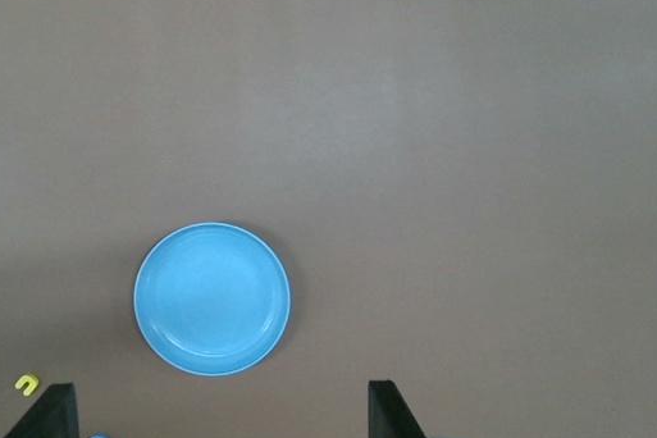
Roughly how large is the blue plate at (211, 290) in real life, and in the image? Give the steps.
Actual size ~ 19.7 cm
Edge pixels: (135, 299), (290, 299)
Size in pixels = 290 - 135 = 155 px
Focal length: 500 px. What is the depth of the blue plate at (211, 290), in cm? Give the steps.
Depth = focal length * actual size / size in pixels = 500 * 19.7 / 155 = 63.5 cm
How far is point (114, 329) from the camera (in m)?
0.654
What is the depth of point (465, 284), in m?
0.651
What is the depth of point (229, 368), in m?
0.637
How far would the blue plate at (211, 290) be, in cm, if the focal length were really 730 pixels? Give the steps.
Depth = focal length * actual size / size in pixels = 730 * 19.7 / 155 = 92.8 cm
